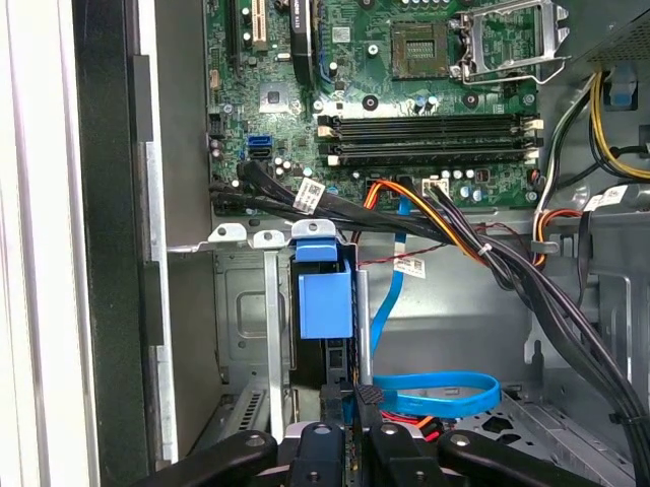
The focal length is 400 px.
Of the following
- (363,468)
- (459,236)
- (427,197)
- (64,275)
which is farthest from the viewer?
(64,275)

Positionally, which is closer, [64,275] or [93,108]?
[93,108]

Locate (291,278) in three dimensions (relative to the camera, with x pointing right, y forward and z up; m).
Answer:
(-0.013, 0.163, -0.012)

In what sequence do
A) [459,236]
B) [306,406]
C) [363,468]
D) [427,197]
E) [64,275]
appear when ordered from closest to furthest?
[363,468] → [306,406] → [459,236] → [427,197] → [64,275]

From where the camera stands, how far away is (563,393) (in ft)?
0.941

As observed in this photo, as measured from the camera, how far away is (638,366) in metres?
0.214

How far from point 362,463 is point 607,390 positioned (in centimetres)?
14.5

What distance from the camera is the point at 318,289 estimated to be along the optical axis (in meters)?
0.162

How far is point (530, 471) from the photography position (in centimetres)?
9.5

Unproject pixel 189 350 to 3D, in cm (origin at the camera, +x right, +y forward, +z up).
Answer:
(-8.0, 23.9, -6.0)

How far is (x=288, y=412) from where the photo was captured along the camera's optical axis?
17.0 centimetres

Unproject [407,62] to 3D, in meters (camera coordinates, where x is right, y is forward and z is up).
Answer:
(0.063, 0.299, 0.140)

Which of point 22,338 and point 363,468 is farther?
point 22,338

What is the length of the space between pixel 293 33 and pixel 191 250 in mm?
146

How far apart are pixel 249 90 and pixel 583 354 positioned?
0.271 metres

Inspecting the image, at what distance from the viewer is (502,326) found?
1.061ft

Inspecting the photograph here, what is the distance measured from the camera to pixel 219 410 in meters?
0.289

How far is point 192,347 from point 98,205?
126mm

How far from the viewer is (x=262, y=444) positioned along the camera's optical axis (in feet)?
0.343

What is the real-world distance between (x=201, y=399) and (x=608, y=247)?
10.44 inches

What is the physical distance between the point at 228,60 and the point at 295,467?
286mm

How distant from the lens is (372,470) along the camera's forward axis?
11.1 centimetres

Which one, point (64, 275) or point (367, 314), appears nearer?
point (367, 314)
